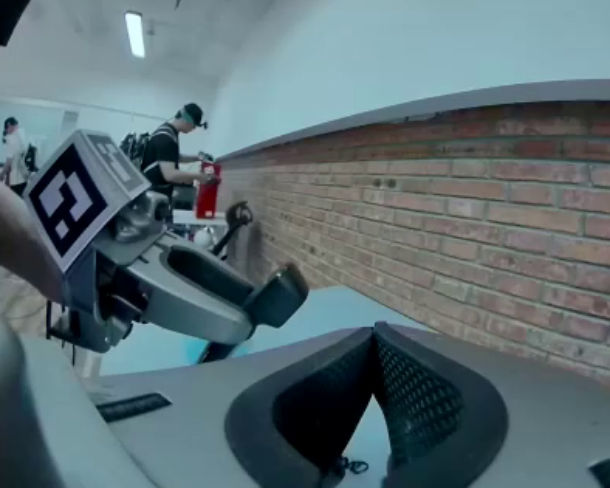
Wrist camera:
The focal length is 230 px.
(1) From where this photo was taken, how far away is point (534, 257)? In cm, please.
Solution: 37.8 centimeters
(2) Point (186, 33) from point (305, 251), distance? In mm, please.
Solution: 3787 millimeters
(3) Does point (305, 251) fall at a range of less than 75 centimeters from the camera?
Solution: no
